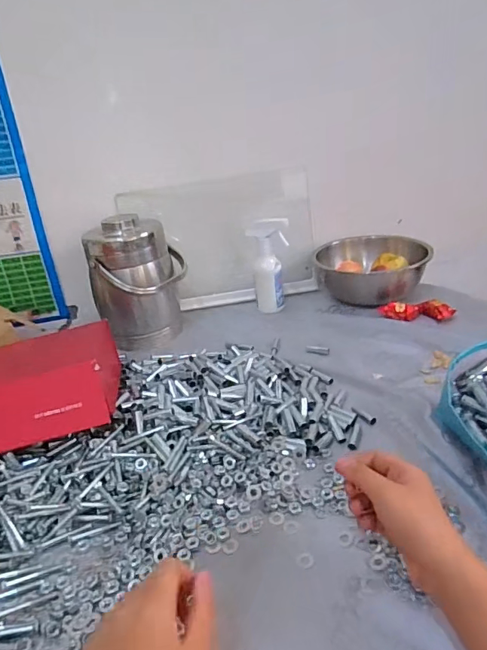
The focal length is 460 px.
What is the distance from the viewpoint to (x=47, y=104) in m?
0.875

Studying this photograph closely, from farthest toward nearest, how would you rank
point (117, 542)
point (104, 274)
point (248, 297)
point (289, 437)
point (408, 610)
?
point (248, 297) → point (104, 274) → point (289, 437) → point (117, 542) → point (408, 610)

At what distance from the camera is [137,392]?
685mm

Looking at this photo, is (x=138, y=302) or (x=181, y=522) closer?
(x=181, y=522)

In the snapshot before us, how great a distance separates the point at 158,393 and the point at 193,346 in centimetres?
20.0

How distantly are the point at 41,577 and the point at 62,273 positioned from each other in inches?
26.29

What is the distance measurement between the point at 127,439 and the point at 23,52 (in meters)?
0.719

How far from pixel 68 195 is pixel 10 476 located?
61.2 centimetres

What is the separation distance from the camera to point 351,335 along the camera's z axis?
83.0cm

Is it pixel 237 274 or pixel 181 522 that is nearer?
pixel 181 522

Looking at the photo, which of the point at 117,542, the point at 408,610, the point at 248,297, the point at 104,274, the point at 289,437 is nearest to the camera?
the point at 408,610

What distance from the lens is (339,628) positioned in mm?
378

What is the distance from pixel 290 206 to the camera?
1004 millimetres

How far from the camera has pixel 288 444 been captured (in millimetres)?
573

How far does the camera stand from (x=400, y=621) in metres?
0.376

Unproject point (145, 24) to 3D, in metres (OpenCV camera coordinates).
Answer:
(-0.190, -0.586, 0.900)

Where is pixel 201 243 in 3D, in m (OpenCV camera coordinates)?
(-0.095, -0.183, 1.044)

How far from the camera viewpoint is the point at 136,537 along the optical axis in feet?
1.580

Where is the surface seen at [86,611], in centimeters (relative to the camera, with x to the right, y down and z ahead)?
(-14.1, 25.7, 41.5)

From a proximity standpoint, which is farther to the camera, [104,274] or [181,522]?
[104,274]

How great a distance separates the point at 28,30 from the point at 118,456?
0.756 metres

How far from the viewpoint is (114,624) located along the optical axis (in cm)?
30.5

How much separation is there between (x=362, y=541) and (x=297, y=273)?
0.714 m
